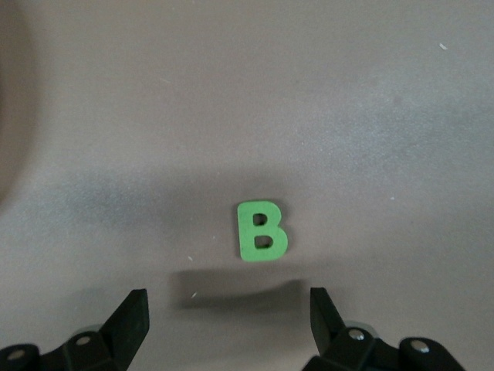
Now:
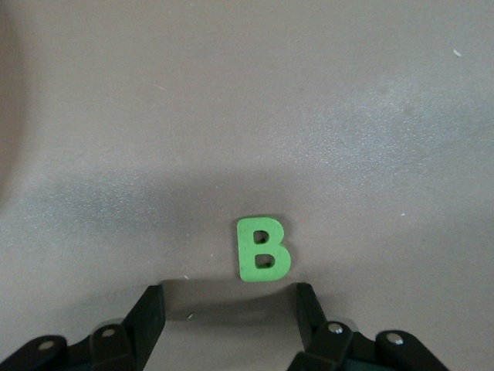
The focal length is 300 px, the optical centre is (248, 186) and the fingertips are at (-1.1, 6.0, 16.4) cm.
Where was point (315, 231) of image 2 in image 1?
[310, 214]
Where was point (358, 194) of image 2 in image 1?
[351, 179]
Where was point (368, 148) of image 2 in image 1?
[360, 136]
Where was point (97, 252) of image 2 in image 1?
[107, 235]
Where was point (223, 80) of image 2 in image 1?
[224, 73]
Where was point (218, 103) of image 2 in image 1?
[219, 94]
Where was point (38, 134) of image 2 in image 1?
[51, 125]
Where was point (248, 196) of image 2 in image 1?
[248, 182]
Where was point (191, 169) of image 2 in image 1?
[194, 157]
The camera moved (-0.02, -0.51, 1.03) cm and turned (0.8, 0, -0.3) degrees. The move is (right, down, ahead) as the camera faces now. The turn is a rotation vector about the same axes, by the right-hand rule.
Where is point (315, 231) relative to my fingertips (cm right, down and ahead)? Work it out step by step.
Match in image 1: (310, 214)
Lens distortion: small
Corrected for the turn = (310, 214) rotated by (-0.8, 0, 0.3) degrees = (310, 219)
Shift in y = 219 − 231 = -12 px
Pixels from centre = 219 − 186 = 33 px
Depth = (focal length × move down − pixels from centre × move ahead) ÷ shift = (300 × (-0.51) − 33 × 1.03) ÷ (-12) = (-153 − 33.99) ÷ (-12) = -186.99 ÷ (-12) = 15.6 cm
Right of the camera = (x − centre x) × depth ÷ focal length = (315 − 248) × 15.6 ÷ 300 = 3.5 cm
Down from the camera = (y − centre y) × depth ÷ focal length = (231 − 186) × 15.6 ÷ 300 = 2.3 cm
From the fingertips = (right, down, depth) − fingertips = (3.5, 2.3, 15.6) − (-1.1, 6.0, 16.4) = (4.6, -3.7, -0.8) cm
Between the fingers? no
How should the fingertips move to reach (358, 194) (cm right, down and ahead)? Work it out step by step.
Match in image 1: (351, 179)
Lens distortion: small
Corrected for the turn = (351, 179) rotated by (-0.8, 0, 0.3) degrees = (351, 184)
Shift in y = 184 − 194 = -10 px
Pixels from centre = 184 − 186 = -2 px
Depth = (focal length × move down − pixels from centre × move ahead) ÷ shift = (300 × (-0.51) − (-2) × 1.03) ÷ (-10) = (-153 − (-2.06)) ÷ (-10) = -150.94 ÷ (-10) = 15.1 cm
Right of the camera = (x − centre x) × depth ÷ focal length = (358 − 248) × 15.1 ÷ 300 = 5.5 cm
Down from the camera = (y − centre y) × depth ÷ focal length = (194 − 186) × 15.1 ÷ 300 = 0.4 cm
From the fingertips = (right, down, depth) − fingertips = (5.5, 0.4, 15.1) − (-1.1, 6.0, 16.4) = (6.6, -5.6, -1.3) cm
Between the fingers? no
